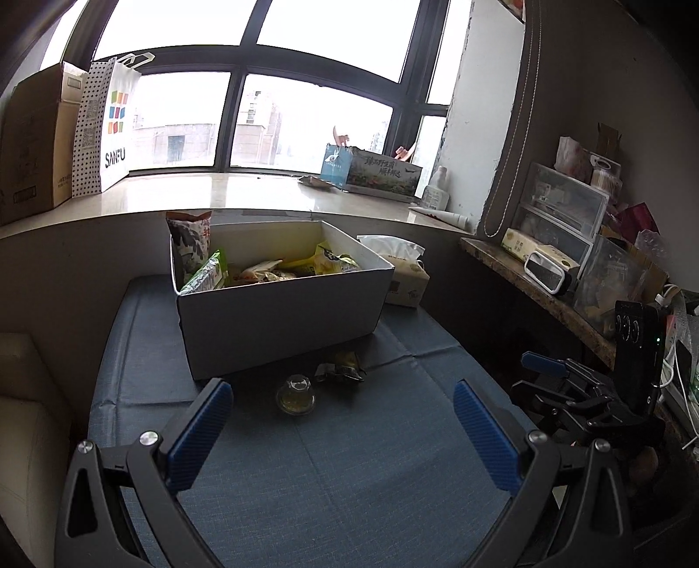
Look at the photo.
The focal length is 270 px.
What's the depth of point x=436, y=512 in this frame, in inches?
I'd estimate 7.9 in.

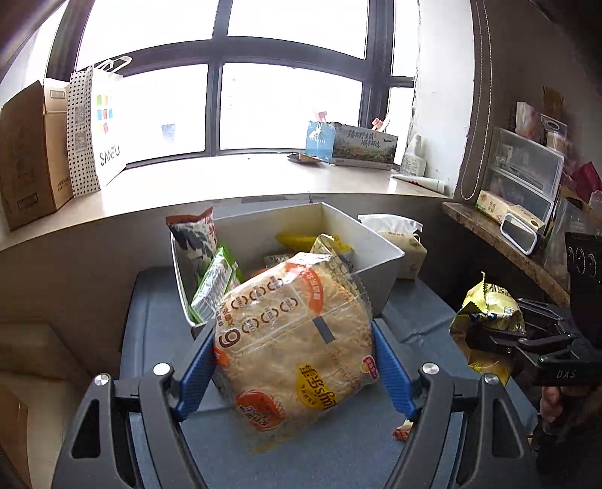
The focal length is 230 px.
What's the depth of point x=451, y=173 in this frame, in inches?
I'd estimate 24.9 in.

